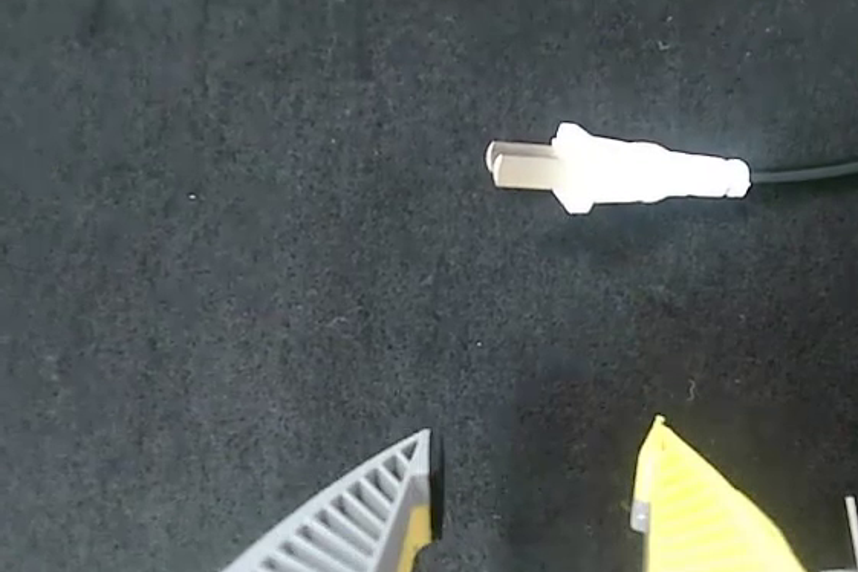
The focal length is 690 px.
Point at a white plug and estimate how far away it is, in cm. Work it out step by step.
Pixel: (586, 169)
Opposite edges: (487, 150), (703, 197)
Size in the image = sqrt((703 - 487)^2 + (197 - 150)^2) = 221 px
Real size: about 4.7 cm
Distance = focal length * real size / size in the image = 690 * 4.7 / 221 = 14.7 cm
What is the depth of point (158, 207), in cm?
16.1
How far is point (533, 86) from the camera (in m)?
0.155
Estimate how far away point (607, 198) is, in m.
0.144
